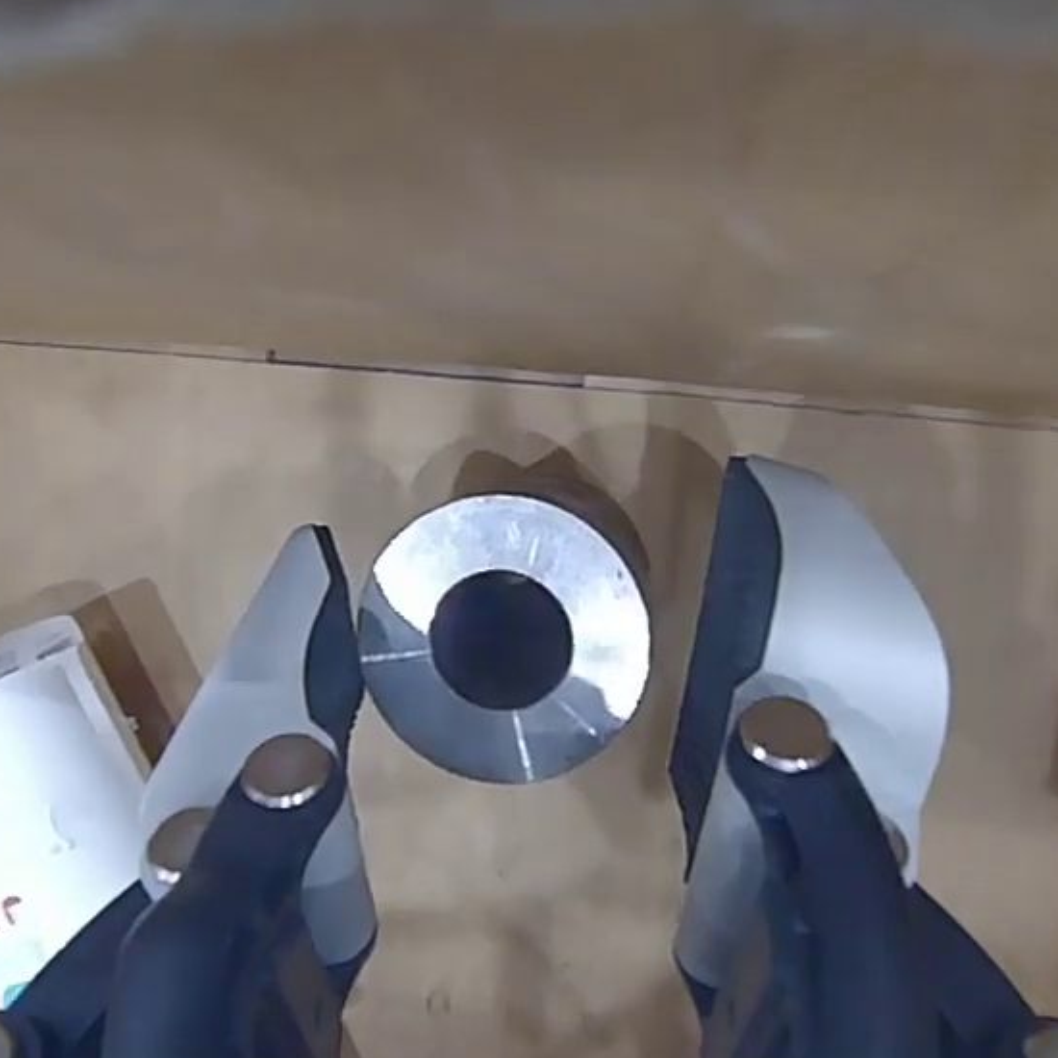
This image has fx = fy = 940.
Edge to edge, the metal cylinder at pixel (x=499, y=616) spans 3.5 centimeters.
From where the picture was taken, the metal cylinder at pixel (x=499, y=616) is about 11.4 centimeters away.
